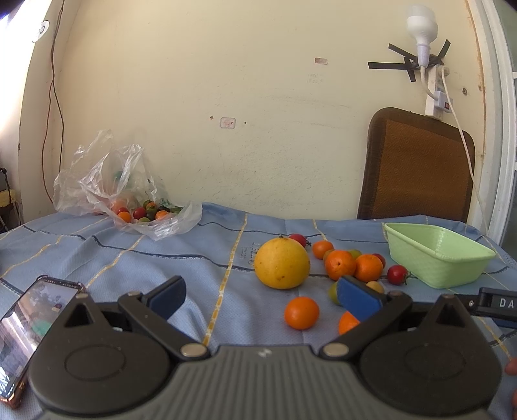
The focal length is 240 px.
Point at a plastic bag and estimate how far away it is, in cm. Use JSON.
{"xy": [106, 177], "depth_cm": 35.2}
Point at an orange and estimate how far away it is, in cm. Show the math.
Pixel: (302, 311)
Endpoints: (284, 313), (319, 313)
Size in the image = 319 − 284 = 35 px
Real size ≈ 3.1 cm
Distance from the camera = focal length × real size ÷ size in the image = 240 × 3.1 ÷ 35 = 21.3 cm
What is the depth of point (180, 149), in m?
0.533
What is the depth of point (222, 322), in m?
0.206
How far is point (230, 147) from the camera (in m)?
0.531
